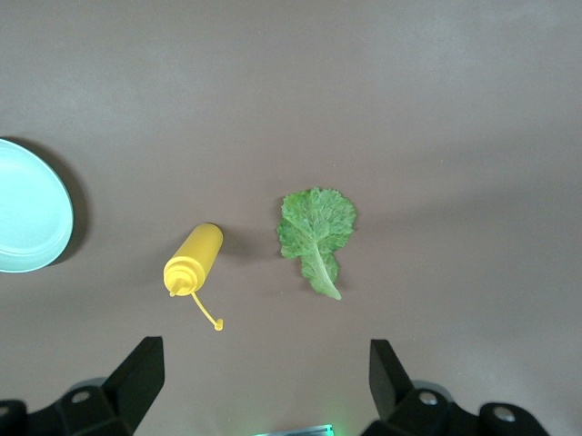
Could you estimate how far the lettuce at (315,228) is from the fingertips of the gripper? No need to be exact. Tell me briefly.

approx 36 centimeters

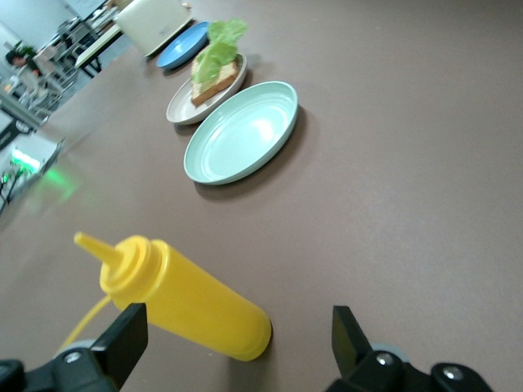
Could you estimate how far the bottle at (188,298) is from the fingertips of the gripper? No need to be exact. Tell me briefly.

approx 5 centimeters

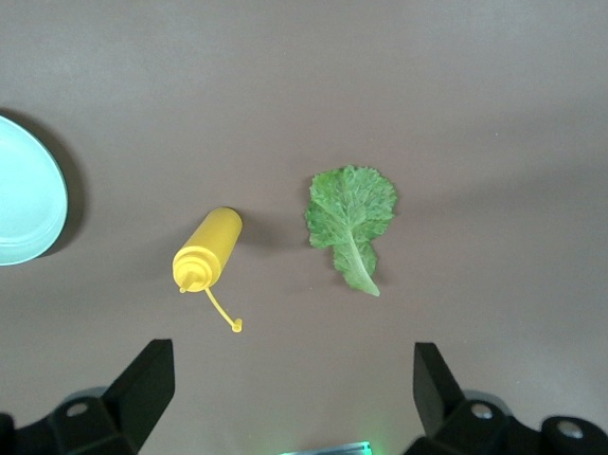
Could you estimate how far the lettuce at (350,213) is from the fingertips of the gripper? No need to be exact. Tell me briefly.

approx 36 centimeters

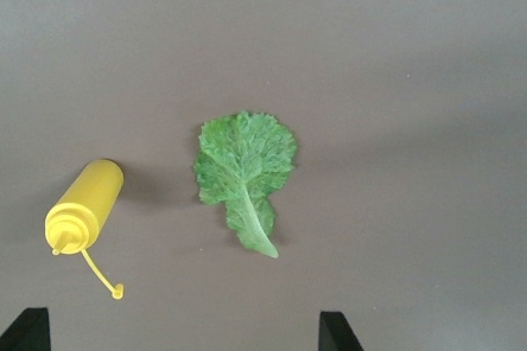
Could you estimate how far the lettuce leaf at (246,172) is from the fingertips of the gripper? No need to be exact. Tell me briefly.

approx 35 centimeters

